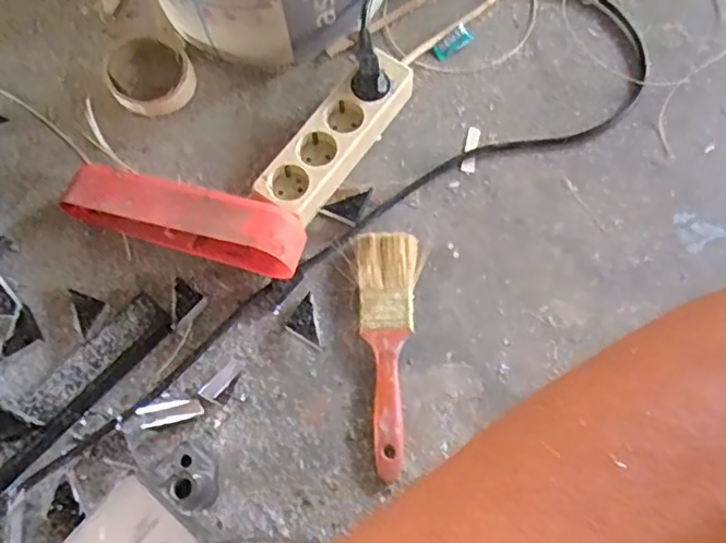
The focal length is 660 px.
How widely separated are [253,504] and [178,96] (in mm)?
418

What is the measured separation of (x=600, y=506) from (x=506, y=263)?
1.672 ft

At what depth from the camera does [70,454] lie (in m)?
0.58

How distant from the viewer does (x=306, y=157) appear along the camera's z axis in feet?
2.12

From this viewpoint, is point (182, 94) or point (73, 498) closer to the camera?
point (73, 498)

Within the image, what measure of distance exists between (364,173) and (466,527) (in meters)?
0.56

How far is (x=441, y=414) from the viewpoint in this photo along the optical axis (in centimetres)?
58.0

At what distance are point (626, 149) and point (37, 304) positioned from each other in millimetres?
592

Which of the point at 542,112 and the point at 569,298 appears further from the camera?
the point at 542,112

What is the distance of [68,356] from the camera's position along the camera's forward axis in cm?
59.8

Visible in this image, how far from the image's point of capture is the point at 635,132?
2.198 ft

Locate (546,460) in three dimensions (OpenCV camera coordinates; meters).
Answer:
(0.038, 0.039, 0.136)

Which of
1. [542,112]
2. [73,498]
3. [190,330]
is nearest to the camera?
[73,498]

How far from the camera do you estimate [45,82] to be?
0.72 metres

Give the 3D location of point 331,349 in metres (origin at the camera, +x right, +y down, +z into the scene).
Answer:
(-0.029, 0.071, 0.603)

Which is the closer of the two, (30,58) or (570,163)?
(570,163)

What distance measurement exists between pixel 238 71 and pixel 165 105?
8.7 centimetres

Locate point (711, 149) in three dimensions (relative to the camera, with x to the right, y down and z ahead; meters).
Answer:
(0.346, -0.121, 0.656)

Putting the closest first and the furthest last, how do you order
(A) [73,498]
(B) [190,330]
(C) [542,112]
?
(A) [73,498], (B) [190,330], (C) [542,112]

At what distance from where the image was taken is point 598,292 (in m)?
0.61

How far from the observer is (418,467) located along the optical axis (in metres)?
0.57

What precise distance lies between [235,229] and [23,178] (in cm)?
26.6

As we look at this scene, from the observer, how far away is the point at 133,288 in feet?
2.07
